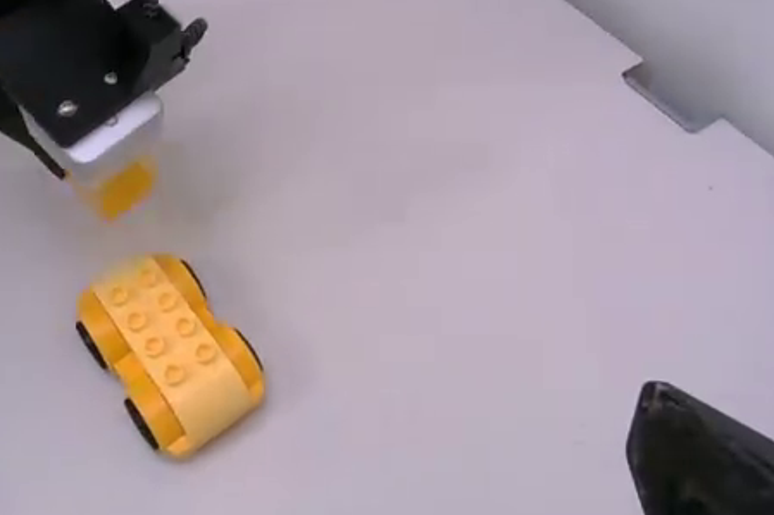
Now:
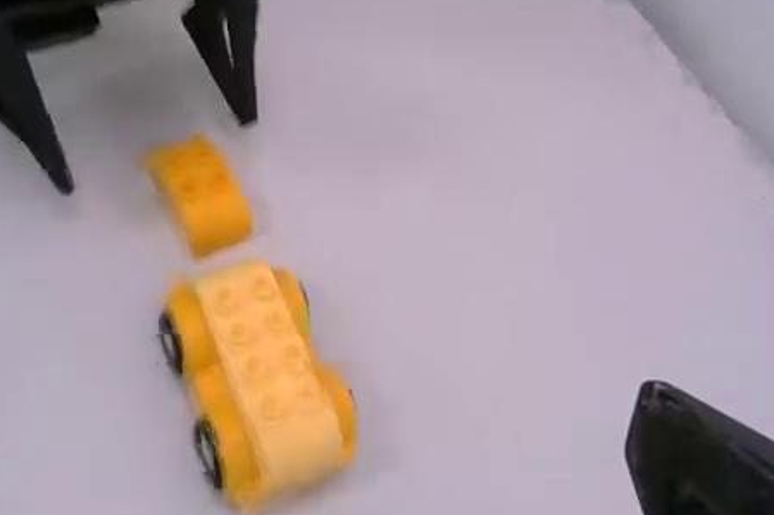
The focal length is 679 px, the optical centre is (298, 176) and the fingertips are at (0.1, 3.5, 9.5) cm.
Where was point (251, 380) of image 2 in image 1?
[153, 355]
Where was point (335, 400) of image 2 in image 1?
[229, 351]
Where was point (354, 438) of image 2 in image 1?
[260, 382]
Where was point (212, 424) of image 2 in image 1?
[132, 398]
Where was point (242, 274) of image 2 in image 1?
[129, 270]
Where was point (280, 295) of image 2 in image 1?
[165, 278]
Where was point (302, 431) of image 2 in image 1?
[205, 385]
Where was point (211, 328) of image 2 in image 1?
[115, 321]
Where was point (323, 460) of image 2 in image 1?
[231, 406]
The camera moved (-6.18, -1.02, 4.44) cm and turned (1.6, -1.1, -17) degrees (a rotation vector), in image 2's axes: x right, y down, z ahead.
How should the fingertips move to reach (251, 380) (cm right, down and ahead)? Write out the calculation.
Match in image 1: (153, 355)
Lens distortion: small
With the camera's turn undone = (153, 355) rotated by (-1.6, 1.1, 17) degrees = (117, 326)
Disparity in x = 117 - 251 = -134 px
Pixels from centre = 117 - 298 = -181 px
Depth = (focal length · move right - pixels from centre · move ahead) / disparity = (679 · (-6.18) - (-181) · 4.44) / (-134) = (-4196.22 - (-803.64)) / (-134) = -3392.58 / (-134) = 25.3 cm
Right of the camera = (x - centre x) · depth / focal length = (251 - 298) · 25.3 / 679 = -1.8 cm
Down from the camera = (y - centre y) · depth / focal length = (380 - 176) · 25.3 / 679 = 7.6 cm
From the fingertips = (right, down, depth) - fingertips = (-1.8, 7.6, 25.3) - (0.1, 3.5, 9.5) = (-1.9, 4.1, 15.8) cm
Between the fingers? no
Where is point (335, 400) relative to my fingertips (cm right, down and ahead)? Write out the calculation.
Match in image 1: (229, 351)
Lens distortion: small
With the camera's turn undone = (229, 351) rotated by (-1.6, 1.1, 17) degrees = (190, 345)
Disparity in x = 190 - 335 = -145 px
Pixels from centre = 190 - 298 = -108 px
Depth = (focal length · move right - pixels from centre · move ahead) / disparity = (679 · (-6.18) - (-108) · 4.44) / (-145) = (-4196.22 - (-479.52)) / (-145) = -3716.7 / (-145) = 25.6 cm
Right of the camera = (x - centre x) · depth / focal length = (335 - 298) · 25.6 / 679 = 1.4 cm
Down from the camera = (y - centre y) · depth / focal length = (400 - 176) · 25.6 / 679 = 8.4 cm
From the fingertips = (right, down, depth) - fingertips = (1.4, 8.4, 25.6) - (0.1, 3.5, 9.5) = (1.3, 4.9, 16.1) cm
Between the fingers? no
